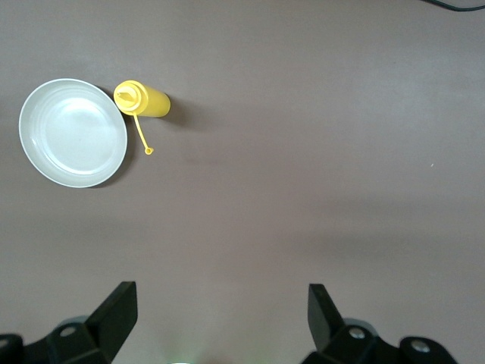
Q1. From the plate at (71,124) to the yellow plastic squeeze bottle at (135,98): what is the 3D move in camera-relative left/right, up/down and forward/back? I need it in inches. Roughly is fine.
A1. 7 inches right, 0 inches up and 6 inches back.

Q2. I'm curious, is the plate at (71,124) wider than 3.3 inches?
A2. Yes.

